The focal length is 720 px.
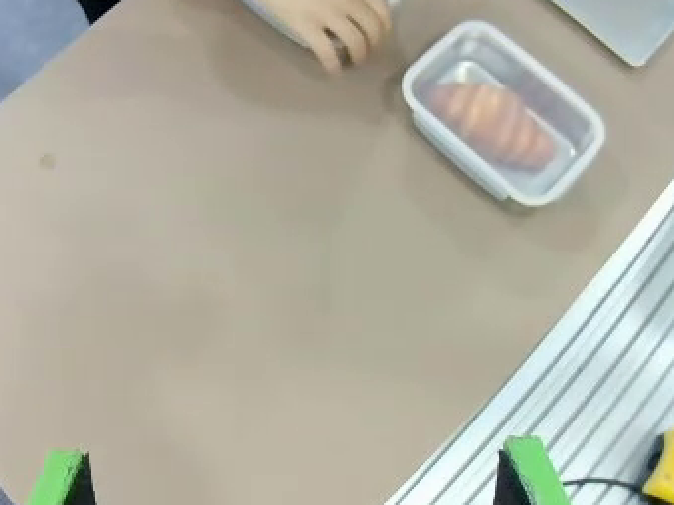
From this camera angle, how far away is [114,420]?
659 mm

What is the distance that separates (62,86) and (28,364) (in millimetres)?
313

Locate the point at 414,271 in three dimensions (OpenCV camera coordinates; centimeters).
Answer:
(7.6, 1.8, 70.6)

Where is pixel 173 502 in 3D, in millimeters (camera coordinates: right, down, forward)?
(-152, 235, 639)

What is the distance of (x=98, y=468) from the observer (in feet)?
2.118

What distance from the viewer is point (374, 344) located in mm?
685

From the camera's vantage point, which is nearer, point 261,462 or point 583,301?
point 261,462

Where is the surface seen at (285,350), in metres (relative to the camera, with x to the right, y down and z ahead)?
(-0.049, 0.094, 0.681)

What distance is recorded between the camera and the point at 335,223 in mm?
717

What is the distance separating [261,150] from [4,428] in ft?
1.273

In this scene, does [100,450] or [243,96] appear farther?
[243,96]

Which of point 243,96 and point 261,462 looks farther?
point 243,96

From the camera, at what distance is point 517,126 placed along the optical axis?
2.383ft

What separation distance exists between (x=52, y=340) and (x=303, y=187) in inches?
11.70

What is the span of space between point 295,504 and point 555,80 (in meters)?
0.488

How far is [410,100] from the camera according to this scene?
27.30 inches

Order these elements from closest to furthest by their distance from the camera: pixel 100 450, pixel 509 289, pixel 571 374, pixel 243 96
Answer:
pixel 100 450, pixel 509 289, pixel 243 96, pixel 571 374

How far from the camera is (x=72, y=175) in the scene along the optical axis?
0.724 metres

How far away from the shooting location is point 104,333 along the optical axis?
68.2 centimetres

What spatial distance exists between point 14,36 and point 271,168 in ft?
4.672

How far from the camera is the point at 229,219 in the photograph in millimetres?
717

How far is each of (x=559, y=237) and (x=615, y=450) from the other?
0.281m

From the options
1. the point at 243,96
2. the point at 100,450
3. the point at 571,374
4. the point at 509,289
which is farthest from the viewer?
the point at 571,374
